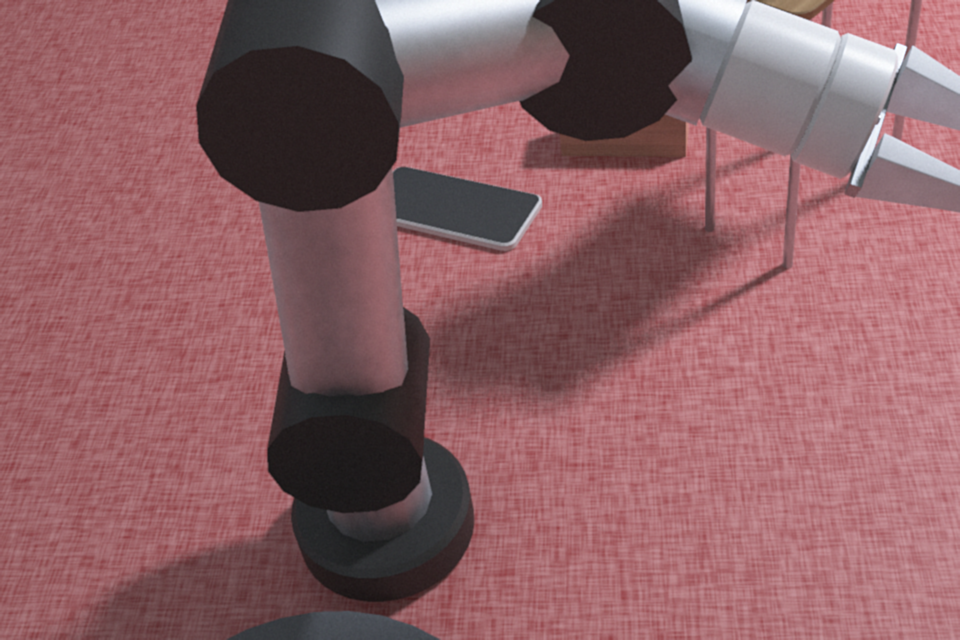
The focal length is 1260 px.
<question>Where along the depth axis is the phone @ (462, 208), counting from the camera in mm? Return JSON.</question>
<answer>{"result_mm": 1061}</answer>
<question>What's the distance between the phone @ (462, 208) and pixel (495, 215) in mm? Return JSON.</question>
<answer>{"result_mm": 31}</answer>
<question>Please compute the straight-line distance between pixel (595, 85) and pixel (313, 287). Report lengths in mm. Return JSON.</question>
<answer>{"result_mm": 175}</answer>
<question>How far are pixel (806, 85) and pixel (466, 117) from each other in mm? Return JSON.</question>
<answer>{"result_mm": 588}</answer>
